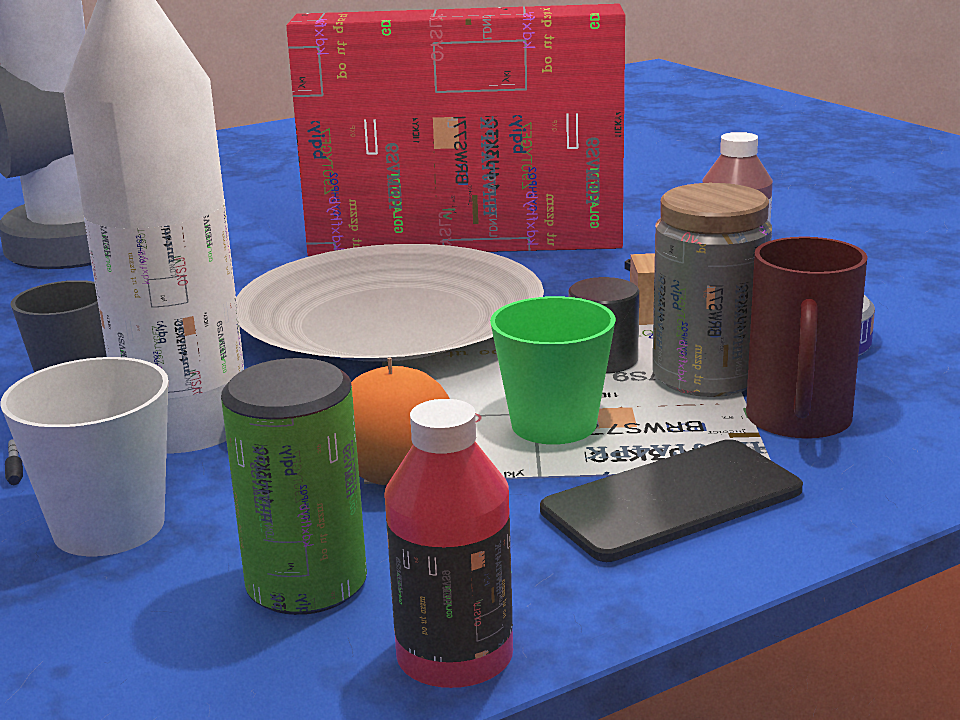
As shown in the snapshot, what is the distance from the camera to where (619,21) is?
111.4 cm

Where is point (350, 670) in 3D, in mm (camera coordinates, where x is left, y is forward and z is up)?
(64, 647, -153)

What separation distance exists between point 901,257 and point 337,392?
2.204ft

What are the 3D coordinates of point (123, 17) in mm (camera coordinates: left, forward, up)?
(209, 770, 201)

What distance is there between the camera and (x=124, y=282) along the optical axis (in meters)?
0.816

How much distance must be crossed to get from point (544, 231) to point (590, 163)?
0.246ft

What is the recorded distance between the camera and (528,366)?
82.4 centimetres

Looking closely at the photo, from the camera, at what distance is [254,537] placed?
67.4 centimetres

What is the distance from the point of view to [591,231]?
1.191m

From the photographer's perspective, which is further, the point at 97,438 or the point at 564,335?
the point at 564,335

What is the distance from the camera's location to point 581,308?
0.876m

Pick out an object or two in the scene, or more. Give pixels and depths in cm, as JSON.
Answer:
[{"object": "cup", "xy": [553, 371], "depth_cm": 82.1}]

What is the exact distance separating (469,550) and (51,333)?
423mm

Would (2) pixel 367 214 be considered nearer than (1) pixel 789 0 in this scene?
Yes

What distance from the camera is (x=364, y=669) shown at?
64.7cm

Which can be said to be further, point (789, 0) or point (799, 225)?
point (789, 0)

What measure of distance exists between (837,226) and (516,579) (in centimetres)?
65.6

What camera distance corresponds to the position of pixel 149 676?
0.648m
